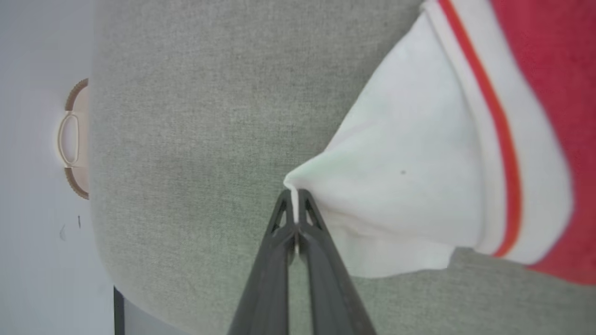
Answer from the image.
Which of these two is further from the camera: the spot at <433, 31>, the spot at <150, 73>?
the spot at <150, 73>
Which of these two is further from the camera: the spot at <111, 196>, the spot at <381, 252>?
the spot at <111, 196>
At what distance from the camera does the spot at <234, 173> appear? Answer in cm.
13.0 centimetres
Let me know the depth of the spot at <209, 26>. Answer in cm.
13.3 centimetres
So how far away from us is the spot at <211, 244> in this picture? Answer in cm.
14.3 centimetres
